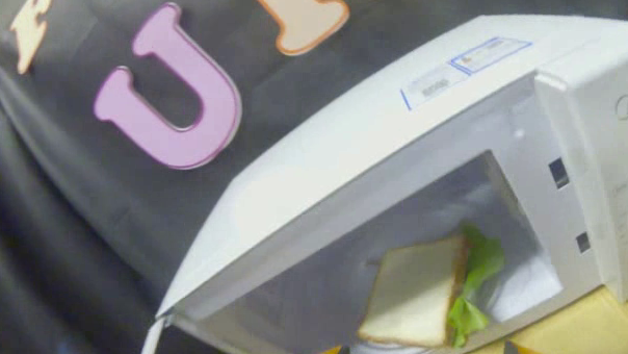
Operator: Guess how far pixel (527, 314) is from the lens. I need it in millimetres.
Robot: 232
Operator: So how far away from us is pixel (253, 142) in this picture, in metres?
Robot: 0.524
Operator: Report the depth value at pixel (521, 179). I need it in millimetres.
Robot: 169
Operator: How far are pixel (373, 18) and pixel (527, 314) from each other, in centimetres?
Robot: 45.6
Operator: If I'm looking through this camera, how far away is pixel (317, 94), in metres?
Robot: 0.480
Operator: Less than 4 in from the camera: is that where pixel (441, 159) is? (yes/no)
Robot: No.
